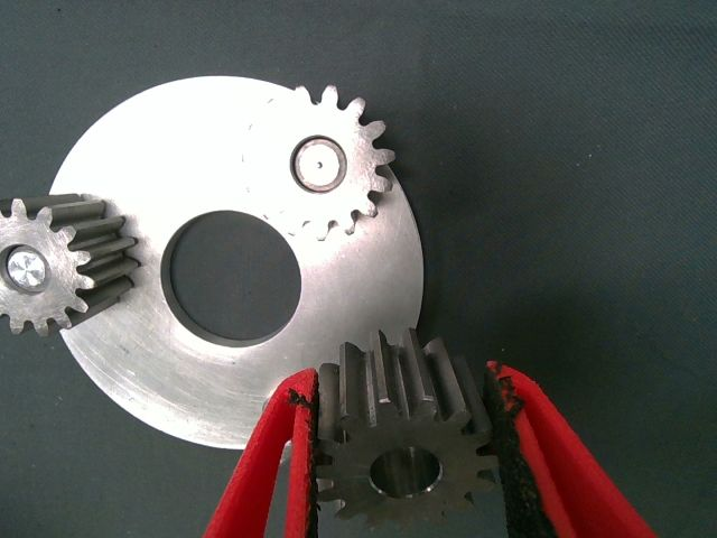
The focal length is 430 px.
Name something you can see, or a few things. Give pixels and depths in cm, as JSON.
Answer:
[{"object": "smaller gear", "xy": [404, 432], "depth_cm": 8.2}, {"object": "plate", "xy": [136, 370], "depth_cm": 16.1}]

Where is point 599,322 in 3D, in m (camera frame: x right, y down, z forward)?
(0.089, 0.023, 0.163)

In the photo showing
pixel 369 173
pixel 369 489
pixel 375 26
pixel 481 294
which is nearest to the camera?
pixel 369 489

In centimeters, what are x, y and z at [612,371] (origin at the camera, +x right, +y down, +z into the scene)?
(9.7, 4.3, 16.7)

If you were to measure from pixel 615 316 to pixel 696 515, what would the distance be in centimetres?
10.0

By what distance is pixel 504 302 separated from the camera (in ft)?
0.527

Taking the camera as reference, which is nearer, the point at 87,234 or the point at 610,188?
the point at 87,234

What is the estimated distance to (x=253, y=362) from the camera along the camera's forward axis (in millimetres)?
160

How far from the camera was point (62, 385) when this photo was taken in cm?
16.9

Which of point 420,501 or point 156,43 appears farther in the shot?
point 156,43

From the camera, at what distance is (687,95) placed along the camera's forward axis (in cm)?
14.4

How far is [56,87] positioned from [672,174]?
0.215m

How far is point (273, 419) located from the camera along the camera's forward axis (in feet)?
0.256

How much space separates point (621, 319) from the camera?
0.162 m

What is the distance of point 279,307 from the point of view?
0.526 ft

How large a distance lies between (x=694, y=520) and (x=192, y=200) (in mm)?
241

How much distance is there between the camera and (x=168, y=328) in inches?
6.18

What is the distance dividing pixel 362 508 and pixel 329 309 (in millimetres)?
75
